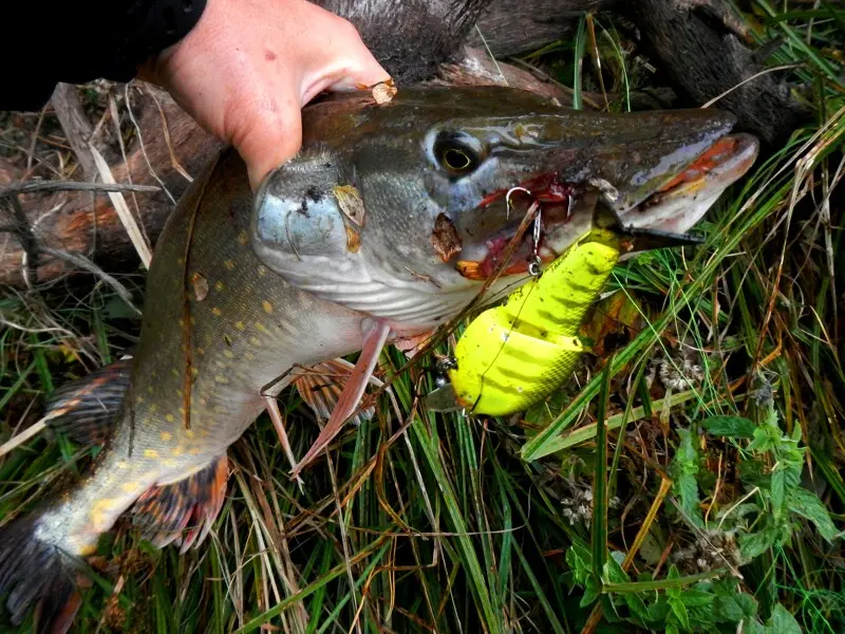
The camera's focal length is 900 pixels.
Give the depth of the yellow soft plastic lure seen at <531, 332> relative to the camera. 0.310 m
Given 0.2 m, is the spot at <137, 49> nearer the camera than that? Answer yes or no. No
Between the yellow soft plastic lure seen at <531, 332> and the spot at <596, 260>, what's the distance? 0.041 m
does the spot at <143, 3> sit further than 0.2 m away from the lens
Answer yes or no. Yes
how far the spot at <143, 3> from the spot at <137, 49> 0.017 m
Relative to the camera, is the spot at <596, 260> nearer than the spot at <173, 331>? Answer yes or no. Yes
